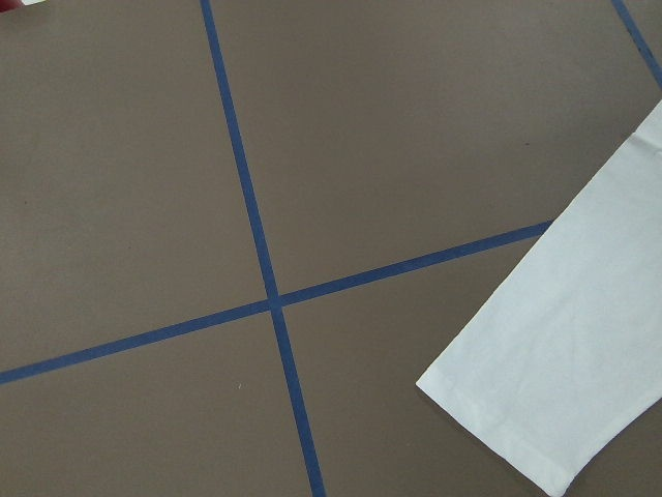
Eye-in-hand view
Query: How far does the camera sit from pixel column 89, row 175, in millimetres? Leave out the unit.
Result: 463
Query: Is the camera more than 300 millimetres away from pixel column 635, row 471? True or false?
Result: True
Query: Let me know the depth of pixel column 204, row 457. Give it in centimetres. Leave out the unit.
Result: 38.2
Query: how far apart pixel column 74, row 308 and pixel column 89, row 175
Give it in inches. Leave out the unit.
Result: 5.1
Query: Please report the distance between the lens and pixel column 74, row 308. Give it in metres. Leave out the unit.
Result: 0.426
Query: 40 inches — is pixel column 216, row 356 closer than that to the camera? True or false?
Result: True
